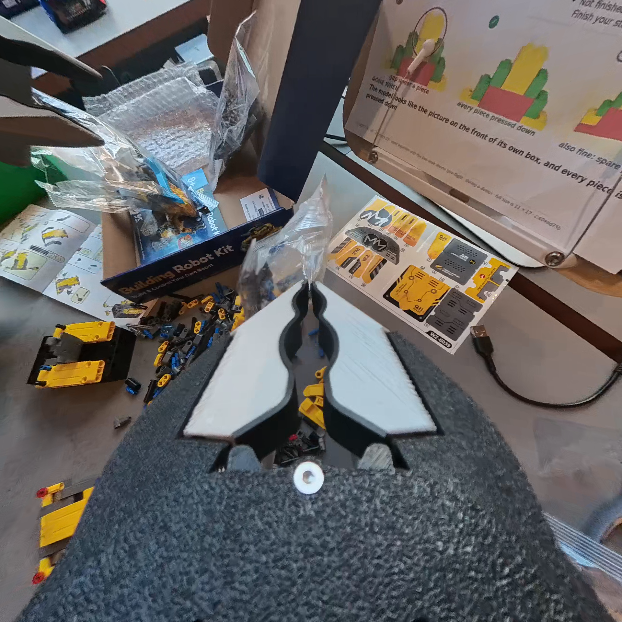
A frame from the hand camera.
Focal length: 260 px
The camera is separated from the upright instruction board located at (504, 101) by twenty centimetres.
The spot at (527, 270) lies at roughly twenty-eight centimetres from the camera.
The sticker sheet located at (420, 269) is at a depth of thirty centimetres.
Looking at the spot at (424, 256) and the spot at (294, 164), what sits nearer the lens is the spot at (294, 164).
Along the camera's viewing axis, the spot at (148, 568) is four centimetres out.
